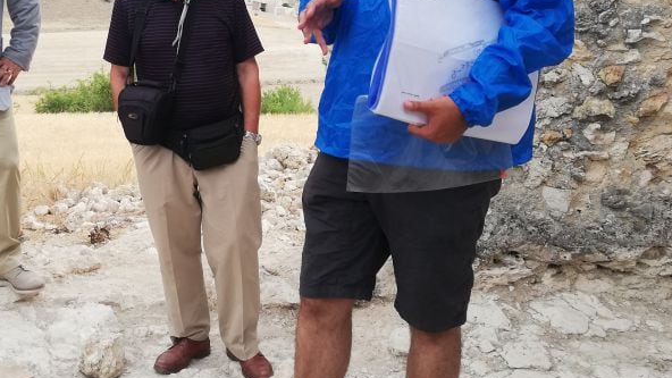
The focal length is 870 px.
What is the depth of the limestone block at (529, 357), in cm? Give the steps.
Opposite edges: (501, 354), (550, 356)
Actual size ≈ 18.4 cm
Size in the image = sqrt((550 - 501)^2 + (356 - 354)^2) = 49 px
Distance from the camera = focal length * actual size / size in the image = 870 * 18.4 / 49 = 326.7 cm
